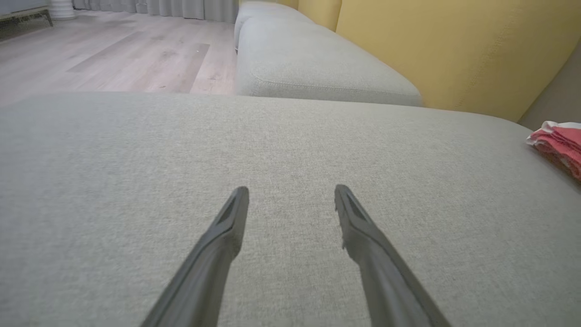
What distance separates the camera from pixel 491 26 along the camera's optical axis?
53.7 cm

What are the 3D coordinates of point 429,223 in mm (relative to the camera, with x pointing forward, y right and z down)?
(202, 128, 46)

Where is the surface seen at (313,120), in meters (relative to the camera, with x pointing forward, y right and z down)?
(0.319, 0.033, -0.076)

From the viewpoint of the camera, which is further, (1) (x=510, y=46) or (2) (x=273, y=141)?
(1) (x=510, y=46)

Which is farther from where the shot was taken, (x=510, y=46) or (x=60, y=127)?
(x=510, y=46)

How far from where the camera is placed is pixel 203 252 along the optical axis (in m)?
0.07

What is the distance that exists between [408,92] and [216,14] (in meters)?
3.44

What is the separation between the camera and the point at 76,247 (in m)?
0.14

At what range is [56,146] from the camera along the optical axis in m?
0.22

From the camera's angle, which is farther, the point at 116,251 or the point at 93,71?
the point at 93,71

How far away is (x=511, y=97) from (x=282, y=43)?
2.446 feet

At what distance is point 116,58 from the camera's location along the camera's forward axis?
4.839ft

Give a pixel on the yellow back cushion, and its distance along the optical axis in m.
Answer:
(453,50), 0.633 m

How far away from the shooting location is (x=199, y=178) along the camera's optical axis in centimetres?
20.5

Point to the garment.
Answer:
[561, 144]

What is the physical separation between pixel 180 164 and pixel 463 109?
78.5cm

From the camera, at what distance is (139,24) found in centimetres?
233.6

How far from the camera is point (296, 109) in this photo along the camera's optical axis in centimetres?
34.5

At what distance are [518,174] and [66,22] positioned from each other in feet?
11.59
